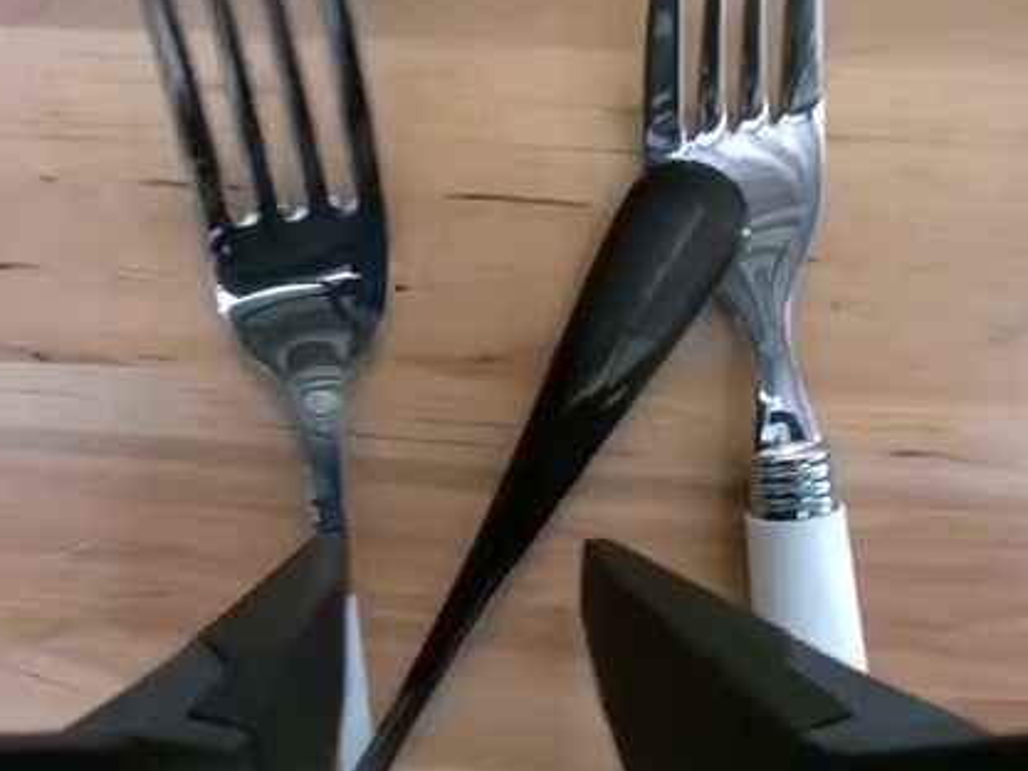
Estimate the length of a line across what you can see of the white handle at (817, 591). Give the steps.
Physical span: about 1.4 cm
Endpoints: (751, 598), (857, 587)
Span in the image = sqrt((857 - 751)^2 + (598 - 587)^2) = 107 px
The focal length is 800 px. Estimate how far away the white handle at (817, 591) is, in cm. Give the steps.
Depth = focal length * physical span / span in the image = 800 * 1.4 / 107 = 10.5 cm
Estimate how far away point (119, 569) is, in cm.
12.0
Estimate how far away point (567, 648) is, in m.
0.120
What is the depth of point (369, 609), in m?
0.120
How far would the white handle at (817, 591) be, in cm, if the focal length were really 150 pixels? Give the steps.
Depth = focal length * physical span / span in the image = 150 * 1.4 / 107 = 2.0 cm
